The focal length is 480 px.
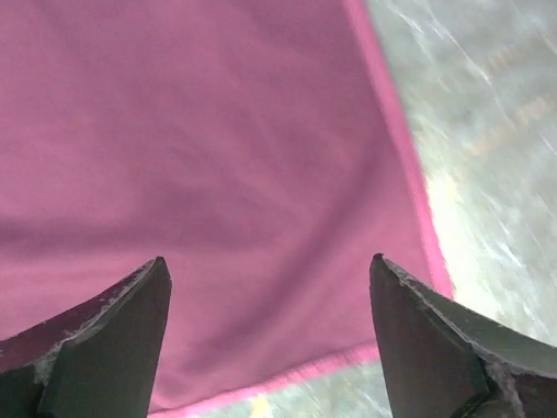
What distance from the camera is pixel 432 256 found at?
0.231 m

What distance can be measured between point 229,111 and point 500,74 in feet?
0.400

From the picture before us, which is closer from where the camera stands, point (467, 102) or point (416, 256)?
point (467, 102)

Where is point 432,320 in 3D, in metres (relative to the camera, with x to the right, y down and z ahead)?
(0.031, 0.022, 0.095)

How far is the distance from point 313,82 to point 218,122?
48mm

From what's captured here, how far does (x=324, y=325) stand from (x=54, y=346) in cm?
18.2

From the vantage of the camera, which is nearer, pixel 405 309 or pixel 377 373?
pixel 405 309

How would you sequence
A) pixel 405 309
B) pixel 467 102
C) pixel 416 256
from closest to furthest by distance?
1. pixel 405 309
2. pixel 467 102
3. pixel 416 256

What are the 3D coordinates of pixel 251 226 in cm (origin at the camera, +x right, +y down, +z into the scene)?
(-1.3, 0.9, 23.8)

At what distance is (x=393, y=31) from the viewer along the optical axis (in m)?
0.208

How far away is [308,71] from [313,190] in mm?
55

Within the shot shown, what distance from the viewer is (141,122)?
0.232 meters

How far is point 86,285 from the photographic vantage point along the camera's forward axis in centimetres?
25.9

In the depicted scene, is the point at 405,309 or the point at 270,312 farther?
the point at 270,312

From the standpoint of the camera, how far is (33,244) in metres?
0.257

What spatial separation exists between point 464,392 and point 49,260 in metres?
0.239

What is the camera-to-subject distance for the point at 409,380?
107 mm

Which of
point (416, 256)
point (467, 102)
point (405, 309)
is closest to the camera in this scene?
point (405, 309)

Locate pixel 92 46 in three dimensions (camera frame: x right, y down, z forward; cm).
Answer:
(-8.9, -7.8, 22.6)

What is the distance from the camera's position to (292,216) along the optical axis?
0.769 feet

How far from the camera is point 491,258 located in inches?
8.94

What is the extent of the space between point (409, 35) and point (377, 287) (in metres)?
0.123

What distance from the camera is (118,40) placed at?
0.734ft
